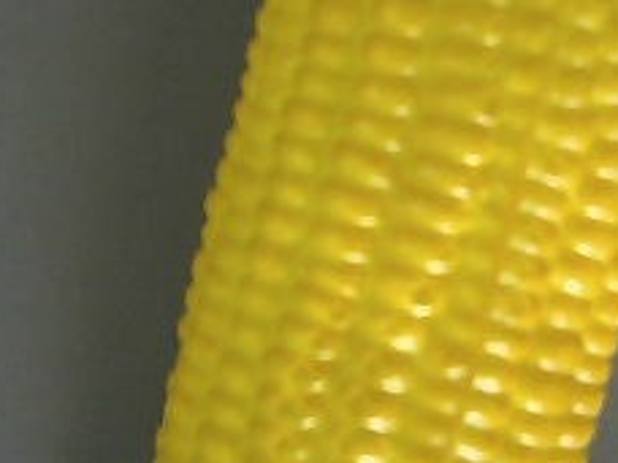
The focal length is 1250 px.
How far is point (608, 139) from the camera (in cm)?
13.3
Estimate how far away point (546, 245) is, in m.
0.13
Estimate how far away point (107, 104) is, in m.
0.17
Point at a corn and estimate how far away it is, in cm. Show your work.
Location: (435, 204)
Opposite edges: (201, 249), (612, 359)
Size in pixels = sqrt((612 - 201)^2 + (359 - 249)^2) = 425 px
Real size ≈ 4.8 cm
Depth = focal length * real size / size in pixels = 1250 * 4.8 / 425 = 14.1 cm
